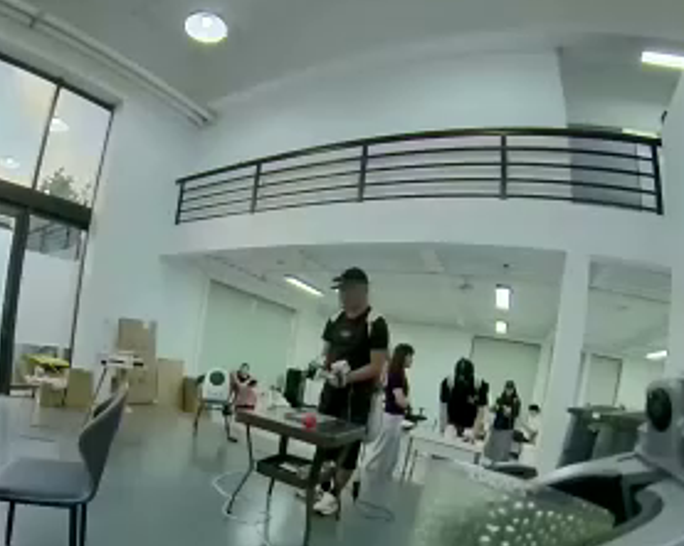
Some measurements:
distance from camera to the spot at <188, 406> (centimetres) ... 536
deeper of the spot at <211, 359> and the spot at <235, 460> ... spot at <211, 359>
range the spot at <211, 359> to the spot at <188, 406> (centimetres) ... 124
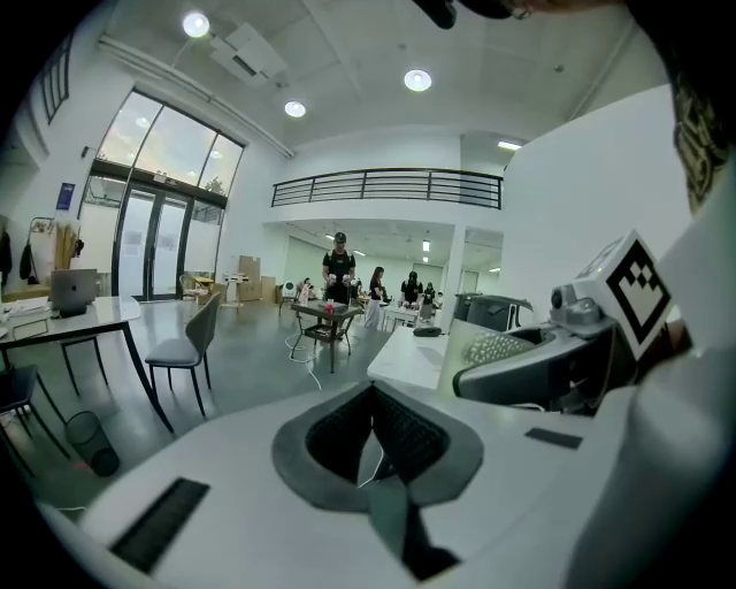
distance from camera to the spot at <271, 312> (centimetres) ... 387
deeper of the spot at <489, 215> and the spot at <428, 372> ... spot at <489, 215>
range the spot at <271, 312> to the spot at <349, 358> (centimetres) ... 271
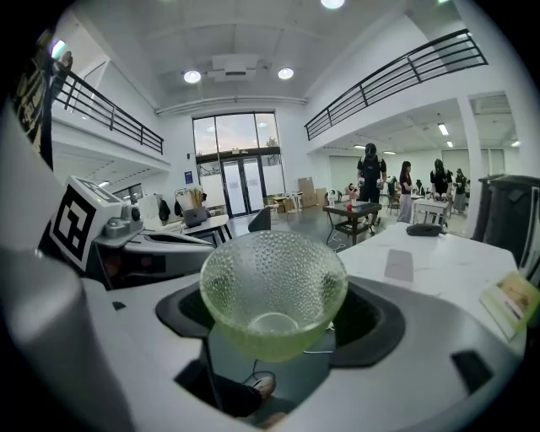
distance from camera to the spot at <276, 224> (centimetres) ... 379
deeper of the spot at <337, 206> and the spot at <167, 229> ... spot at <337, 206>
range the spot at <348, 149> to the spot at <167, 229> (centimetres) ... 754
